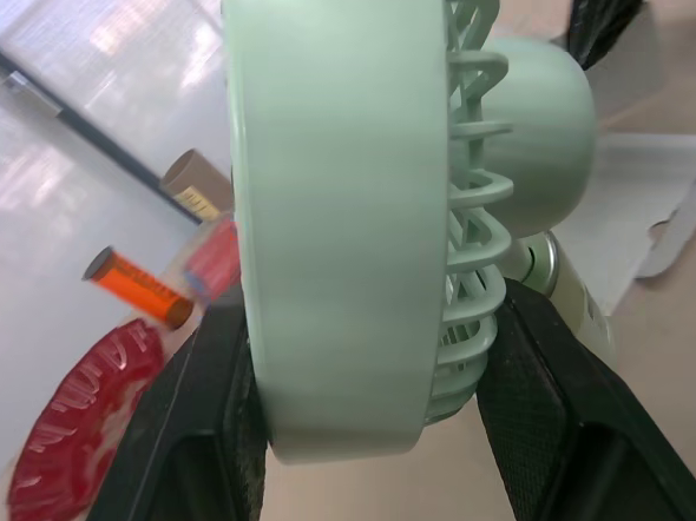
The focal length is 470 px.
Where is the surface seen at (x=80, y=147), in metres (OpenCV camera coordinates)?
(-0.476, -0.201, 0.819)

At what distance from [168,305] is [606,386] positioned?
23.03 inches

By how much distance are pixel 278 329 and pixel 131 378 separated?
1.875ft

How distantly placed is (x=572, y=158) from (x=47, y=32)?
0.957 metres

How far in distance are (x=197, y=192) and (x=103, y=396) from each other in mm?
294

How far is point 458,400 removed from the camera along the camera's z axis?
0.247 feet

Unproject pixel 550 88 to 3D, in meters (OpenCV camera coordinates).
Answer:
(0.045, -0.038, 0.103)

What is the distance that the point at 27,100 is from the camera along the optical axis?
30.74 inches

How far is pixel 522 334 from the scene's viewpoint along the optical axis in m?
0.070

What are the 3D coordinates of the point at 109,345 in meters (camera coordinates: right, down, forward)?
(-0.307, 0.110, 0.591)

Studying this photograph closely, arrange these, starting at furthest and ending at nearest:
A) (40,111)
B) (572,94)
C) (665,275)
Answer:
(40,111) > (665,275) > (572,94)

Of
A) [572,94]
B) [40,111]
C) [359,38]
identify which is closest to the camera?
[359,38]

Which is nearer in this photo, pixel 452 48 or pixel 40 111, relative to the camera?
pixel 452 48

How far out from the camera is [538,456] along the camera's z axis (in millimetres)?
64

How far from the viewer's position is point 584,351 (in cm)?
6.6

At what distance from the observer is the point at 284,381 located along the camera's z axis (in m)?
0.064

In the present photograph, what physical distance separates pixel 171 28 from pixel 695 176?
0.888 meters

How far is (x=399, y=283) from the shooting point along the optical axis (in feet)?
0.199

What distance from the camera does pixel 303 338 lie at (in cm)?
6.2

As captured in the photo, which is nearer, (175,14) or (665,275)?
(665,275)

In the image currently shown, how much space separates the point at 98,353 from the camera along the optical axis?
595 mm

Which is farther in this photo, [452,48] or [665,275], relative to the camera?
[665,275]

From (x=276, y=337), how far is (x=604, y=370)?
0.147ft
